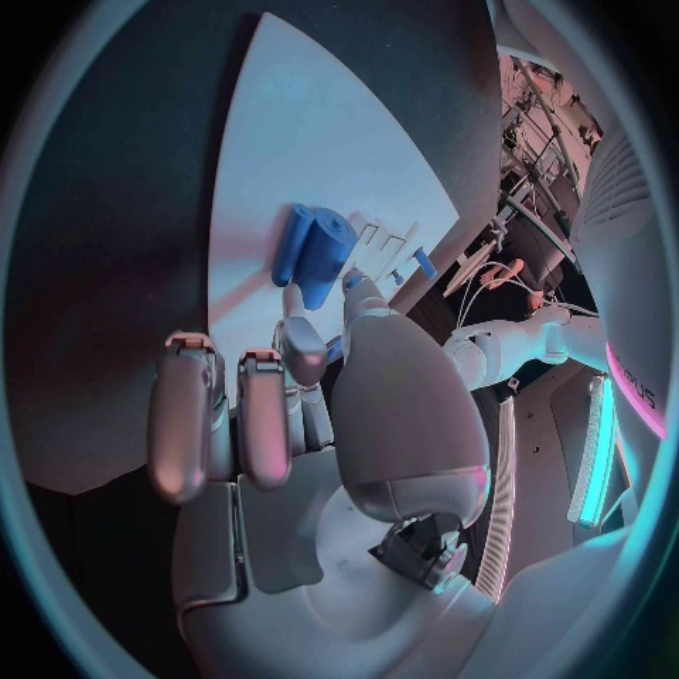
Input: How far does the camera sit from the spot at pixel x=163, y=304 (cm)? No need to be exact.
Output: roughly 10 cm
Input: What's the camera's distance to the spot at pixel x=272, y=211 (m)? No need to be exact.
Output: roughly 0.10 m
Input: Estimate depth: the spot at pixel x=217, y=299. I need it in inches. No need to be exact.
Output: roughly 5 in
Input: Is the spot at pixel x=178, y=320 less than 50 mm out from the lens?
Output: no
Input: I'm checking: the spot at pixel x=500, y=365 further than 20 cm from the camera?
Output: yes
